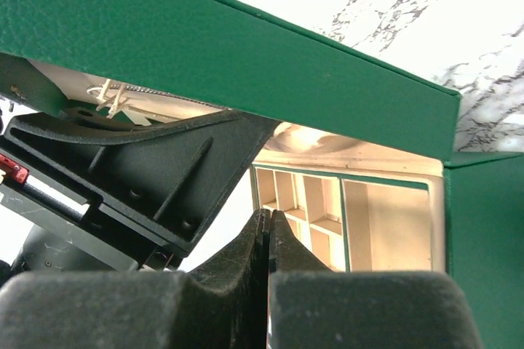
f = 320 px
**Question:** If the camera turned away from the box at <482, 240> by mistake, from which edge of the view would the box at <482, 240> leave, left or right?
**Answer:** right

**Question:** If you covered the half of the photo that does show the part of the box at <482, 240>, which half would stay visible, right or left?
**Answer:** left

